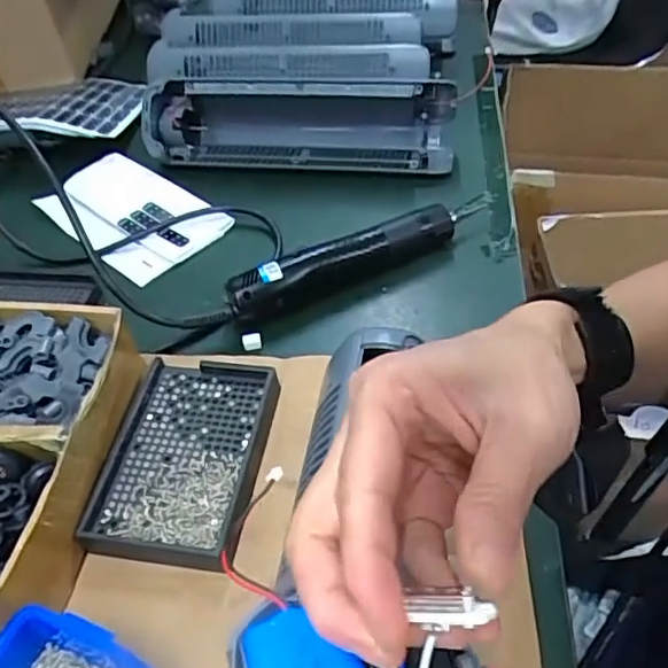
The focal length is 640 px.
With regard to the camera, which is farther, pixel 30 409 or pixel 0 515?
pixel 30 409

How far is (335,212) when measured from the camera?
0.613 metres

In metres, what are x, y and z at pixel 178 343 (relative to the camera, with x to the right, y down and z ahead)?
(-0.119, 0.007, 0.489)

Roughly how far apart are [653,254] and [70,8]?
800 mm

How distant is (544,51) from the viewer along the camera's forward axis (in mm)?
1454

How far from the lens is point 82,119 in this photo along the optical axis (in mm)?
686

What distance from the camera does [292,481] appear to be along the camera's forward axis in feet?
1.323

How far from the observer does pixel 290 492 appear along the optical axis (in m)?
0.400

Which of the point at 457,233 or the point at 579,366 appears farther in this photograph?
the point at 457,233

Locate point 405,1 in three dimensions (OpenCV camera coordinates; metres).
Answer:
(0.102, -0.472, 0.910)

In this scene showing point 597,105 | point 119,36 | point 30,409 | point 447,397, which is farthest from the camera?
point 597,105

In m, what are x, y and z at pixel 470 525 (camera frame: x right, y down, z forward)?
(0.042, 0.059, 0.197)

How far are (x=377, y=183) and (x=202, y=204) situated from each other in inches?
6.72

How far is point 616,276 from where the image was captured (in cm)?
86.9

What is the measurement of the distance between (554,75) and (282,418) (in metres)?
1.135

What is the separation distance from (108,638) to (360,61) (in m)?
0.604

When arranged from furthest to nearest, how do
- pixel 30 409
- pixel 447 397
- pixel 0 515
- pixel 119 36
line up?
pixel 119 36, pixel 30 409, pixel 0 515, pixel 447 397

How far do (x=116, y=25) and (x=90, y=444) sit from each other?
29.99 inches

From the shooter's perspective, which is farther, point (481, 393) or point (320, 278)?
point (320, 278)

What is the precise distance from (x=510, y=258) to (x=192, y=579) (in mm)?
349

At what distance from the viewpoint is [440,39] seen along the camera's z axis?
82.6cm

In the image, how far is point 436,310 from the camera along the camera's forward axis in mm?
497

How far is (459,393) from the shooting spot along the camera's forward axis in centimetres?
21.3
